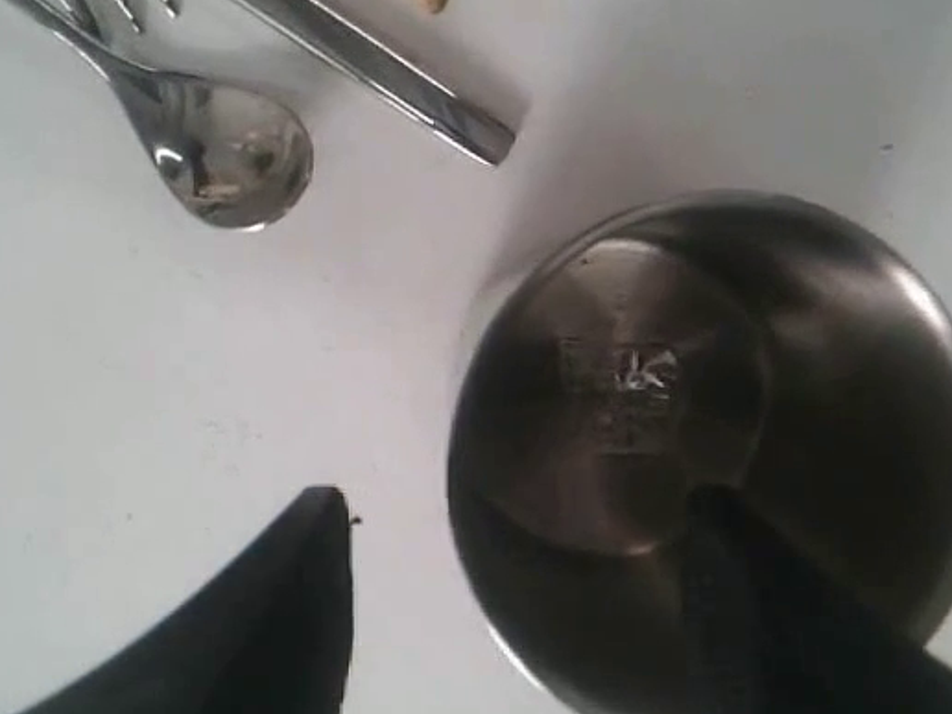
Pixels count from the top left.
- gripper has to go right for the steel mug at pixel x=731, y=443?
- yes
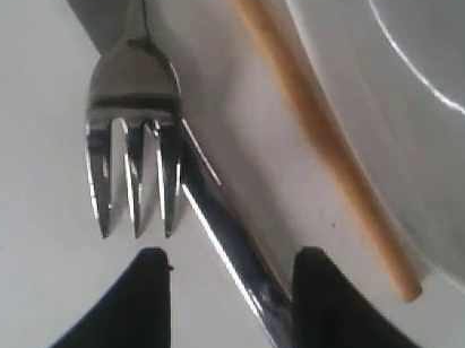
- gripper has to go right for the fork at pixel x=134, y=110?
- no
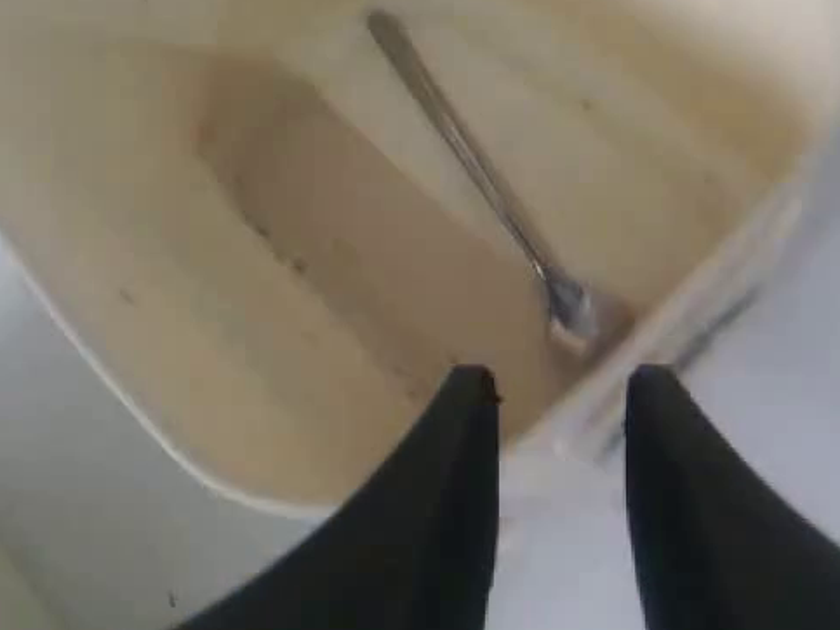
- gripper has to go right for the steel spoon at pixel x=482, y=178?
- no
